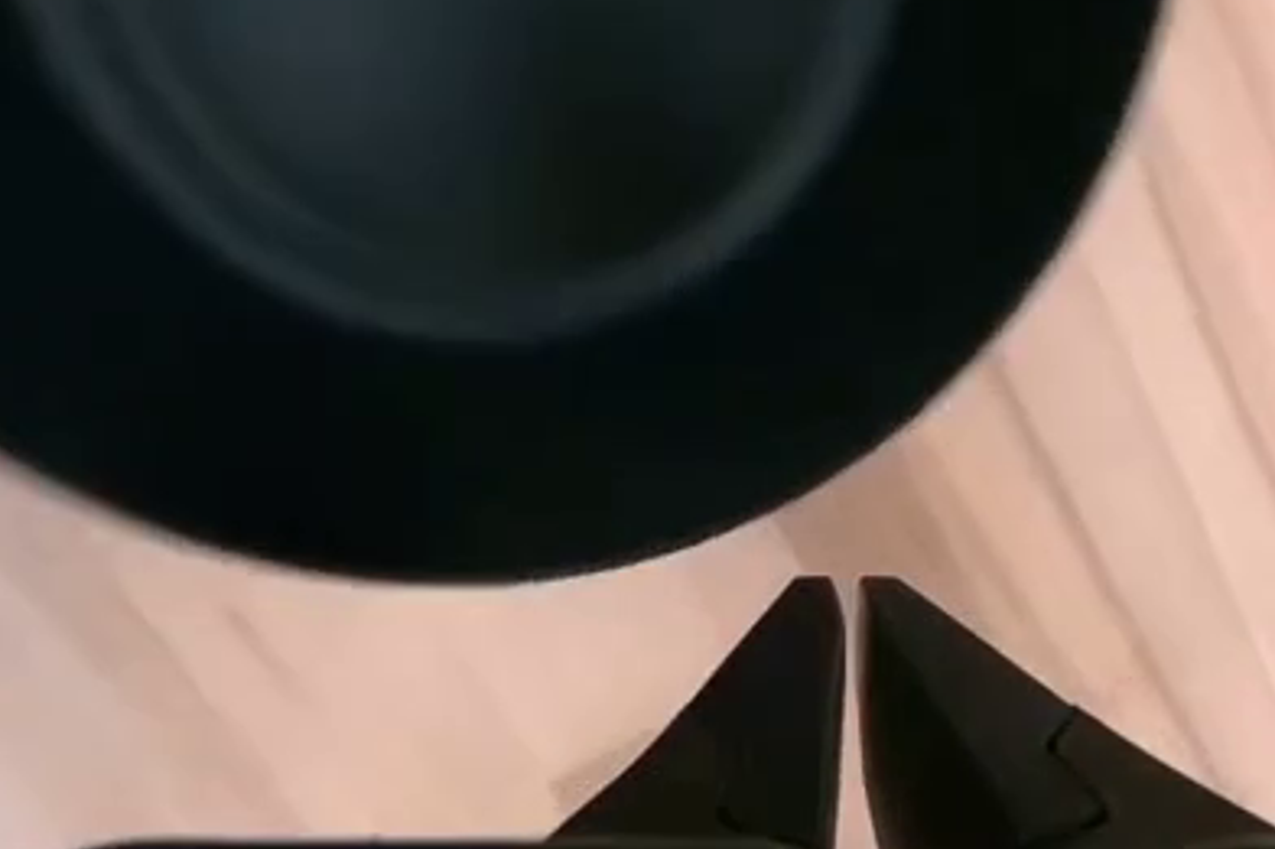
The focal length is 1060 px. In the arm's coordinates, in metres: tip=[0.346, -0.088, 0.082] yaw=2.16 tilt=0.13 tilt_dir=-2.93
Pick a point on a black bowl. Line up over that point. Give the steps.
Black bowl: pixel (476, 170)
Where the gripper would land: (798, 421)
Error right in the image ≈ -0.053 m
Error up in the image ≈ 0.044 m
Image right, in the arm's axes = (cos(yaw), sin(yaw)) = (cos(2.16), sin(2.16)) = (-0.556, 0.831)
Image up, in the arm's axes = (-sin(yaw), cos(yaw)) = (-0.831, -0.556)
Move = error right · image right + error up · image up = -0.053 · (-0.556, 0.831) + 0.044 · (-0.831, -0.556) = (-0.007, -0.069) m
Target = tip + move = (0.346, -0.088) + (-0.007, -0.069) = (0.339, -0.157) m
Length of the move = √((-0.007)² + (-0.069)²) = 0.069 m
Lined up already (within 0.02 m)? 0.069 ≥ 0.02, so no
